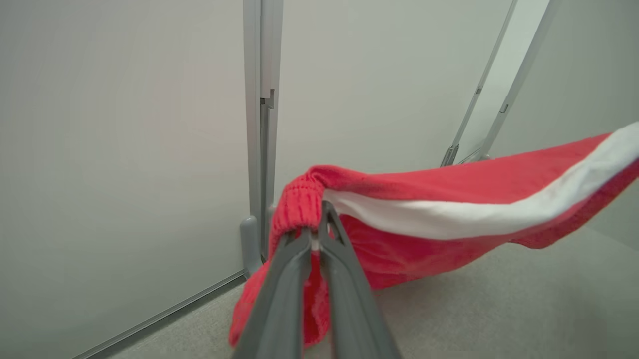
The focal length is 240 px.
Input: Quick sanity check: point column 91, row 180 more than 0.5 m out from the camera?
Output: No.
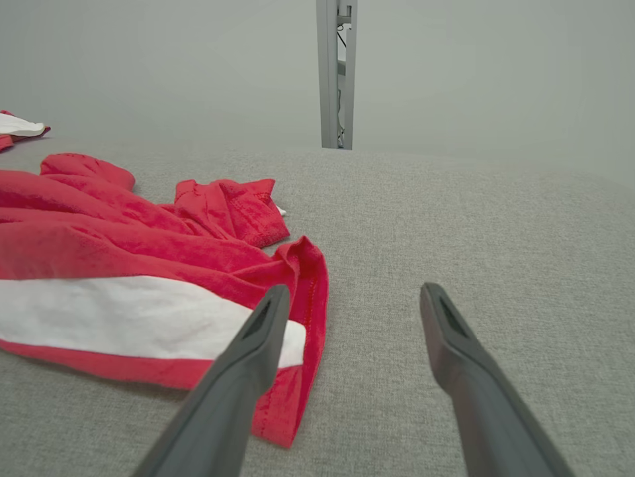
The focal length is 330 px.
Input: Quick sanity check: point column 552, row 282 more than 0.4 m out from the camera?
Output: No.
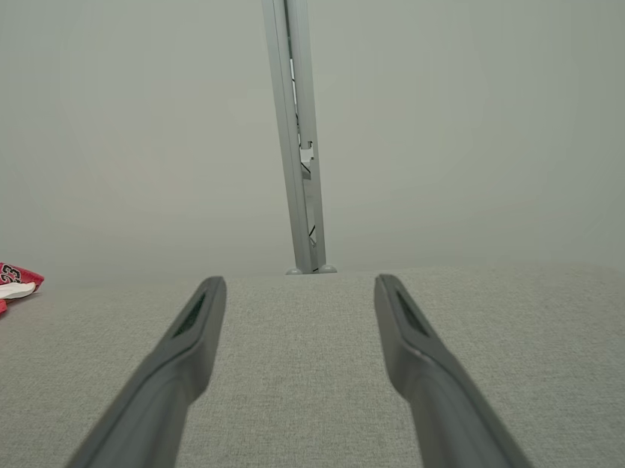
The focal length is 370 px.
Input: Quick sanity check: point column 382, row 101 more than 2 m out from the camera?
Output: No.
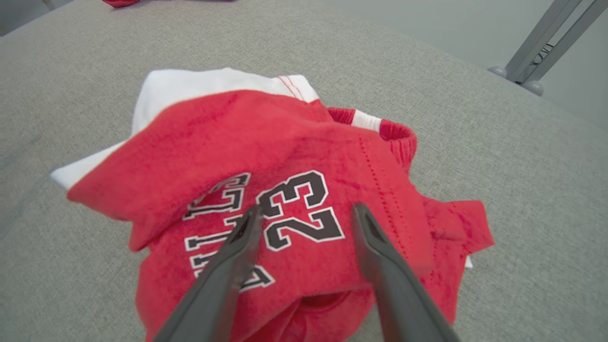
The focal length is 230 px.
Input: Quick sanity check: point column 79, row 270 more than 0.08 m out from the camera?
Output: Yes.
